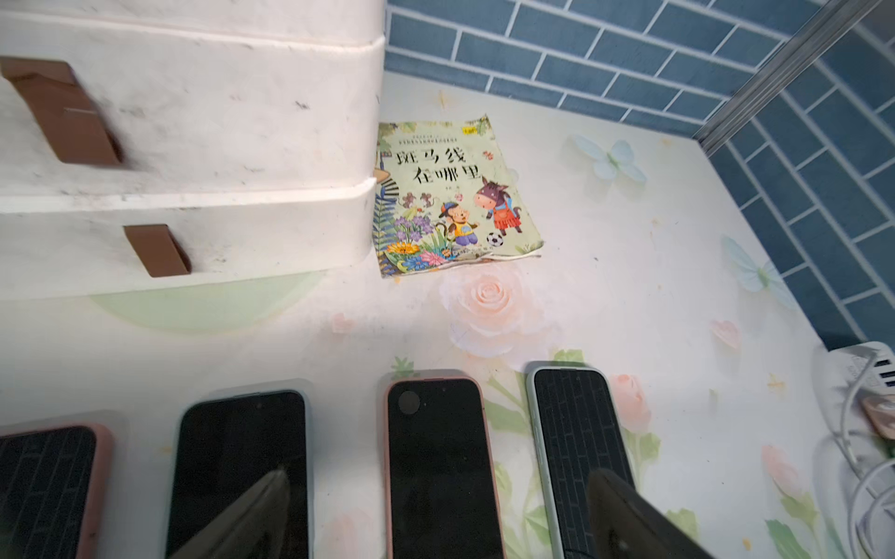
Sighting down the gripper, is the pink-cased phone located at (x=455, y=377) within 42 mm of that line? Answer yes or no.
No
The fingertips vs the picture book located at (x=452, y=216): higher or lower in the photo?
In the photo, the fingertips appear lower than the picture book located at (x=452, y=216).
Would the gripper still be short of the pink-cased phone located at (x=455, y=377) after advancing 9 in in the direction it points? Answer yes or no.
No
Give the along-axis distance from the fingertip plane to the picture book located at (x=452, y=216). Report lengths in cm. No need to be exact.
The picture book located at (x=452, y=216): 25 cm.
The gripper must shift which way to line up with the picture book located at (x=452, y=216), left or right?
Right, as far as I can tell.
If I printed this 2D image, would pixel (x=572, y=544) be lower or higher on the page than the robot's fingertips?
Pixel (x=572, y=544) is lower in the 2D image.
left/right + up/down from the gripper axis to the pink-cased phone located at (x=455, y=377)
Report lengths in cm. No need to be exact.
You'd move 1 cm right and 7 cm down.
